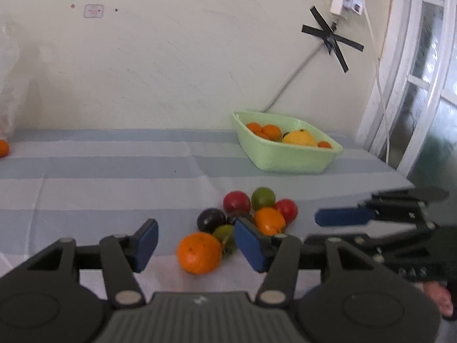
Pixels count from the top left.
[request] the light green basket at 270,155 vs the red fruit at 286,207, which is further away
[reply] The light green basket.
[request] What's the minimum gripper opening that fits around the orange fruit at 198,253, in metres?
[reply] 0.036m.
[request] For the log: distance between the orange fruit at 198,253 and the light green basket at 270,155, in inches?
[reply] 8.4in.
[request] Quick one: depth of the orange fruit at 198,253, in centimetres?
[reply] 17.9cm.
